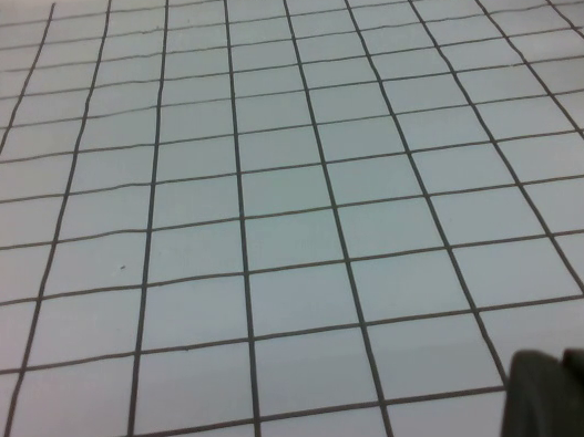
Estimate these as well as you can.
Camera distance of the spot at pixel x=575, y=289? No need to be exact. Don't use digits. Two hundred eighty-eight millimetres.
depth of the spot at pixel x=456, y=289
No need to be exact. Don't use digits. Two hundred ninety-one millimetres.
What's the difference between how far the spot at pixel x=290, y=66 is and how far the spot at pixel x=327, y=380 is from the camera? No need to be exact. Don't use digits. One hundred seventy-seven millimetres.
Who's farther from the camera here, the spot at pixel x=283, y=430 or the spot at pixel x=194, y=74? The spot at pixel x=194, y=74.
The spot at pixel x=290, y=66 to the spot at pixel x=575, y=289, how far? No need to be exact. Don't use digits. Two hundred thirty-two millimetres.
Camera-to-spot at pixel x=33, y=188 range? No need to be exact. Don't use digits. Three hundred fifty-seven millimetres.
